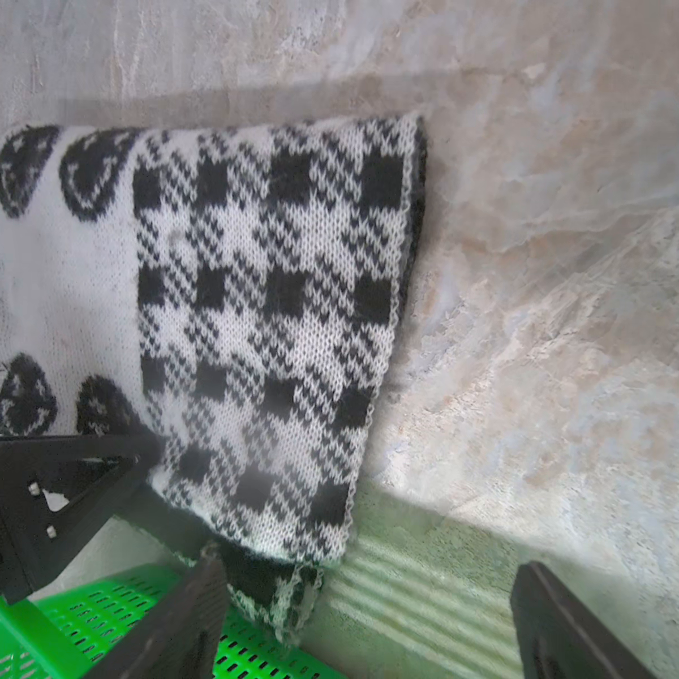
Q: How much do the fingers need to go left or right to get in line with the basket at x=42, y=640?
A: Left 158 mm
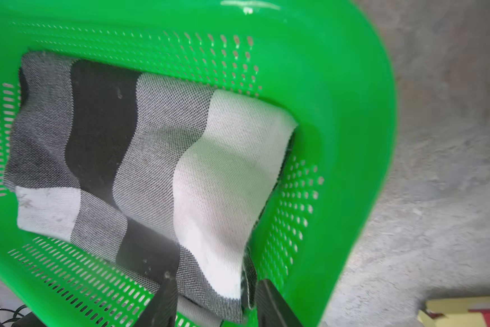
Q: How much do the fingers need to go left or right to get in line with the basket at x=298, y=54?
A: Right 37 mm
